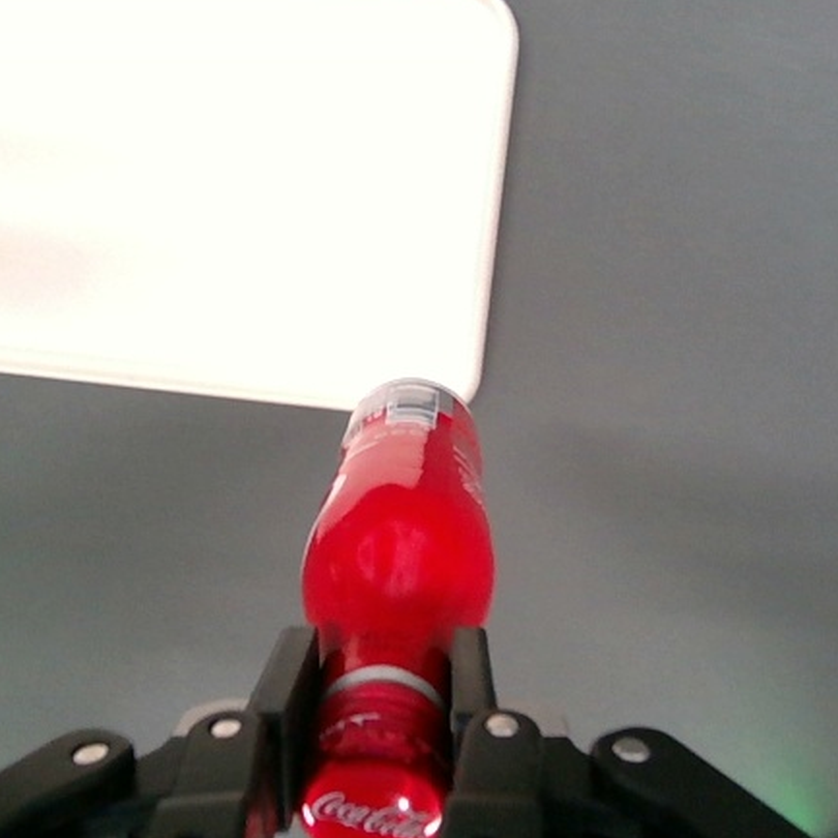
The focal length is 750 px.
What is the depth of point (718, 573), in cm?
53.3
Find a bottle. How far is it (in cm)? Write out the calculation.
Position in the image: (397, 575)
Edges: (310, 623), (482, 623)
Size in pixels = 482 - 310 = 172 px
Physical size ≈ 4.2 cm
Distance = focal length * physical size / size in pixels = 750 * 4.2 / 172 = 18.3 cm
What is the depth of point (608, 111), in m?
0.452
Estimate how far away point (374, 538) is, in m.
0.179
